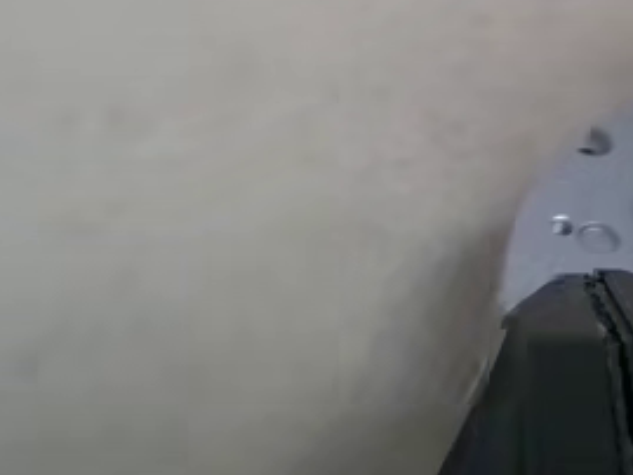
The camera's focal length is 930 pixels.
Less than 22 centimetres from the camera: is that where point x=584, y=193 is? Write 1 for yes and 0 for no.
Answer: 1
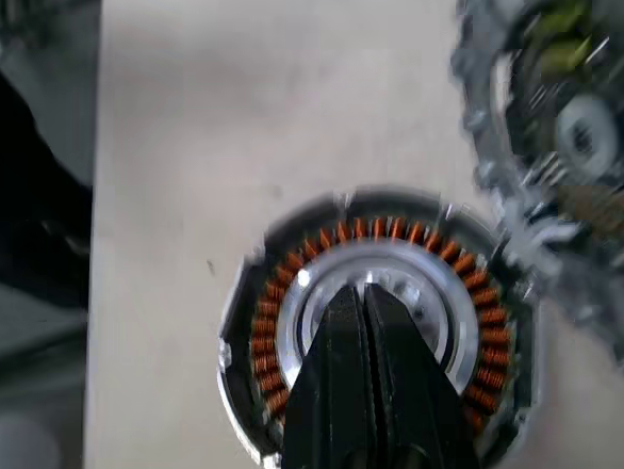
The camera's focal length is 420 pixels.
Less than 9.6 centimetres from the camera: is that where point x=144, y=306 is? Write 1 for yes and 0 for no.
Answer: 0
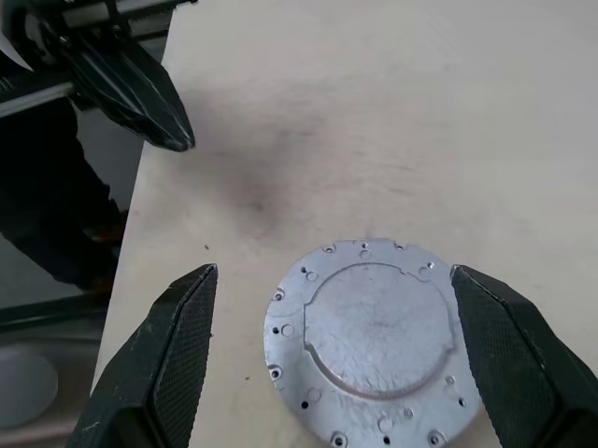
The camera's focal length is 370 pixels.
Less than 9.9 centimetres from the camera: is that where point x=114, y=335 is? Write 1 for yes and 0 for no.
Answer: 0
